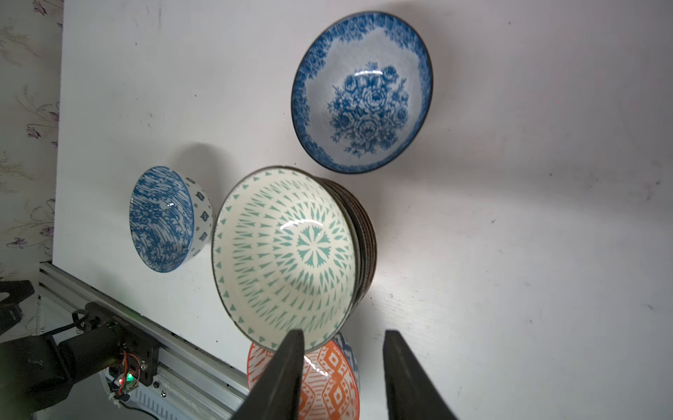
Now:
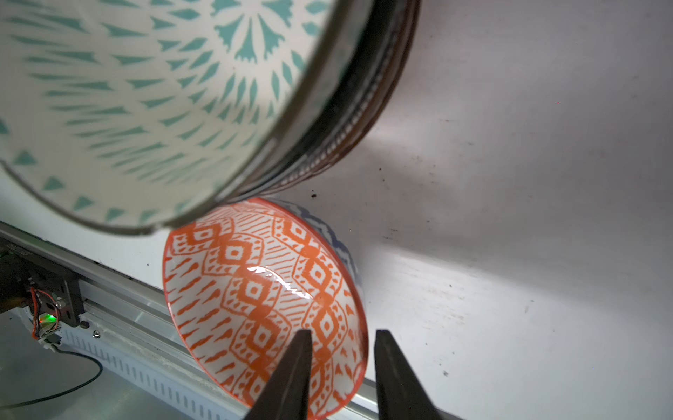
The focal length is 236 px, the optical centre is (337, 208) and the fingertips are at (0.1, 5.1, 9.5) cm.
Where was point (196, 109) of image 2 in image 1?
[287, 284]
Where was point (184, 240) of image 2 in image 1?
[261, 350]
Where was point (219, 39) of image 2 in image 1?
[299, 254]
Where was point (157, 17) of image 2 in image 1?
[275, 246]
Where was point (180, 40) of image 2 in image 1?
[282, 253]
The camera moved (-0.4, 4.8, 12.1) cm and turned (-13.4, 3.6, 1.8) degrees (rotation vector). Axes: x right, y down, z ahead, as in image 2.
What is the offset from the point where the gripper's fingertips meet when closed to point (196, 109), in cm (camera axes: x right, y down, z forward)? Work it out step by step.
Same point in image 1: (287, 284)
Lens distortion: small, but non-square pixels can throw off triangulation
Depth by eye ≈ 8.6 cm
Right of the camera ≈ -5.2 cm
Down from the camera ≈ -3.4 cm
Offset = (right, down, depth) − fingertips = (-5.2, -3.4, 8.6) − (0.1, 5.1, 9.5) = (-5.3, -8.5, -0.9) cm
Would the fingertips close on that exact spot? no
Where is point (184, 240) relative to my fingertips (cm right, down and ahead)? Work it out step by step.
Same point in image 1: (261, 350)
Lens distortion: small
Without the rotation = (261, 350) rotated by (13.4, -3.6, -1.8) degrees = (256, 287)
Disparity in x = 256 − 184 = 72 px
Pixels from centre = 256 − 337 = -81 px
Depth = (focal length × move right − pixels from centre × move ahead) ÷ disparity = (236 × (-0.4) − (-81) × 12.1) ÷ 72 = (-94.4 − (-980.1)) ÷ 72 = 885.7 ÷ 72 = 12.3 cm
Right of the camera ≈ -8.0 cm
Down from the camera ≈ 1.5 cm
Offset = (right, down, depth) − fingertips = (-8.0, 1.5, 12.3) − (0.1, 5.1, 9.5) = (-8.1, -3.6, 2.8) cm
Would the fingertips close on that exact spot? no
